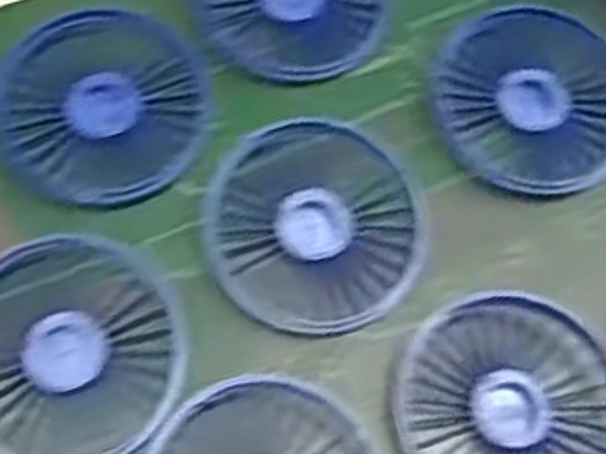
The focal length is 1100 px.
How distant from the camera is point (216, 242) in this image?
0.438 m

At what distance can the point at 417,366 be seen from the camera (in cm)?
42.6

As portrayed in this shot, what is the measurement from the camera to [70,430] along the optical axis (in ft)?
1.342

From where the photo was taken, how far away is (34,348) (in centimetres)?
41.4

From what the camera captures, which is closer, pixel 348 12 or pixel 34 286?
pixel 34 286

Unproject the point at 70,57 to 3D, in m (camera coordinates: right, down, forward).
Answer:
(-0.099, -0.072, 0.463)

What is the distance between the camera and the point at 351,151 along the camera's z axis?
457 millimetres

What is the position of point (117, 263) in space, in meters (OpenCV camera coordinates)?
(-0.073, 0.014, 0.431)

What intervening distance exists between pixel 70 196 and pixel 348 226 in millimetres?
113

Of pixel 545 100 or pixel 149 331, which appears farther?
pixel 545 100

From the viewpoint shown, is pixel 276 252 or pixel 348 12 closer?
pixel 276 252

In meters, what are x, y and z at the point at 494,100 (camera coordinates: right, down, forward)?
(0.084, -0.056, 0.486)

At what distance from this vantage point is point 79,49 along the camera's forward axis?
464 millimetres

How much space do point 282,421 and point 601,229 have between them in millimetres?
168

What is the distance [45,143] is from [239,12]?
0.348ft

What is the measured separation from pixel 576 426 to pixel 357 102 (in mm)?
167

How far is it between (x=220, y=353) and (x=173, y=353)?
0.029 m

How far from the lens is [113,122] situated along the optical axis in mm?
457

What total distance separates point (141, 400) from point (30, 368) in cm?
4.3

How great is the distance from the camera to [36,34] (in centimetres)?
46.3

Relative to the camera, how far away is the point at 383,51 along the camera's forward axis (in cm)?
49.7
